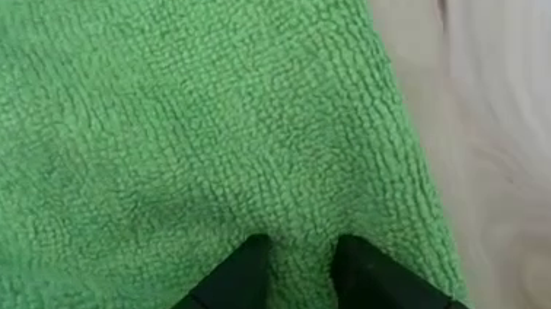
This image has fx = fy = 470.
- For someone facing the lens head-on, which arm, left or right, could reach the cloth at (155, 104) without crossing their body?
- Right.
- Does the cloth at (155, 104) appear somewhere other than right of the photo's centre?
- Yes.
